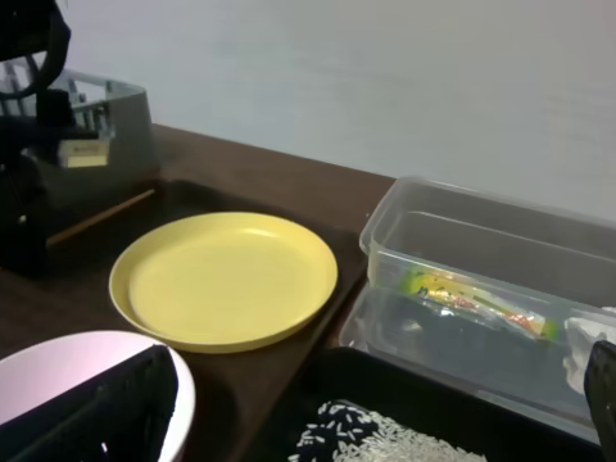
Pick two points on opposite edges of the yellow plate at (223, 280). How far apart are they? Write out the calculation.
True span ≈ 18.2 cm
Edge pixels: (109, 282), (335, 282)
Span in the image = 335 - 109 = 226 px
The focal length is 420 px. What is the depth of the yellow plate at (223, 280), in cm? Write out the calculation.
Depth = focal length * true span / span in the image = 420 * 18.2 / 226 = 33.8 cm
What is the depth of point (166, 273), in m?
0.37
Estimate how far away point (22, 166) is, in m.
0.29
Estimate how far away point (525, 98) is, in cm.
53.5
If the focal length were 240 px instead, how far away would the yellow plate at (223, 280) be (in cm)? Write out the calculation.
Depth = focal length * true span / span in the image = 240 * 18.2 / 226 = 19.3 cm
